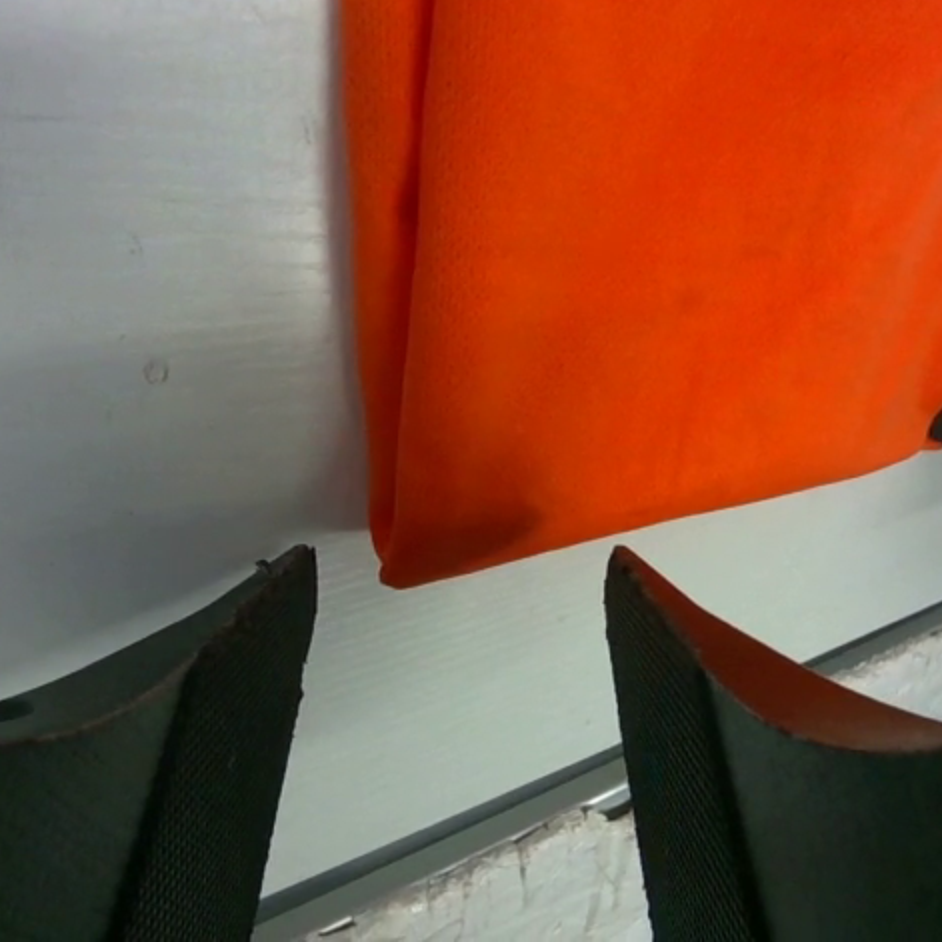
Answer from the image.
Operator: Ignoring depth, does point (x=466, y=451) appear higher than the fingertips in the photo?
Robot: Yes
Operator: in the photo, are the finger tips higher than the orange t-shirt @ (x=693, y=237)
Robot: No
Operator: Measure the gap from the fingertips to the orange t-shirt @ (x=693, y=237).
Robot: Approximately 3.5in
